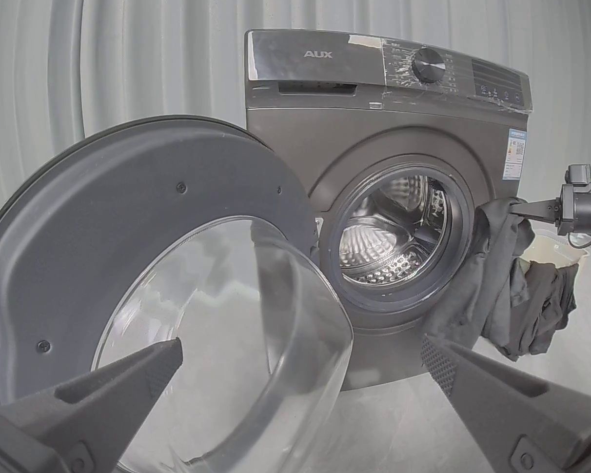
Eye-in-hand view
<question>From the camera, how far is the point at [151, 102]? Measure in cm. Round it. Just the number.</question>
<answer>76</answer>
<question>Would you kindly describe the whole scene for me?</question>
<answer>A dark grey front-loading appliance stands with its round door open, showing a shiny metal drum inside. On the right, a gripper holds up some dark fabric near the opening, and two dark gripper fingers reach in from the bottom corners. Pale folded drapery fills the background.</answer>
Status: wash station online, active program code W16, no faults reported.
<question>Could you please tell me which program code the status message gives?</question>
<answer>The active program code is W16.</answer>
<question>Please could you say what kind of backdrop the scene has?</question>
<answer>A pale, pleated curtain</answer>
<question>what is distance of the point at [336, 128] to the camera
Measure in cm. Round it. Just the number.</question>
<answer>38</answer>
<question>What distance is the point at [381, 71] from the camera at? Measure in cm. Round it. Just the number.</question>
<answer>34</answer>
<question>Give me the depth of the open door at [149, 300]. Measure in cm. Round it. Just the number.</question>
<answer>16</answer>
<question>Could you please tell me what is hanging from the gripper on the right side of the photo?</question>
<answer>A dark grey piece of fabric</answer>
